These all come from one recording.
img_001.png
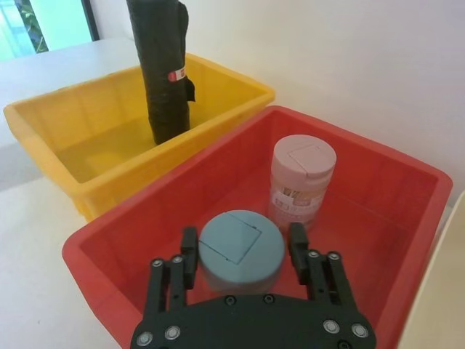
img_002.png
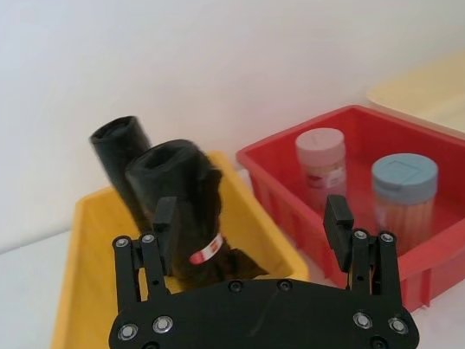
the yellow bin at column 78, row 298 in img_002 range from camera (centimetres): 28.3
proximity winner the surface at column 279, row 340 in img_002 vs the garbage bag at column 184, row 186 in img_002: surface at column 279, row 340 in img_002
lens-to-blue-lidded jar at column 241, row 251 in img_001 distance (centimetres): 16.0
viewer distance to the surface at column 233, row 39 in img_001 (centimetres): 43.9
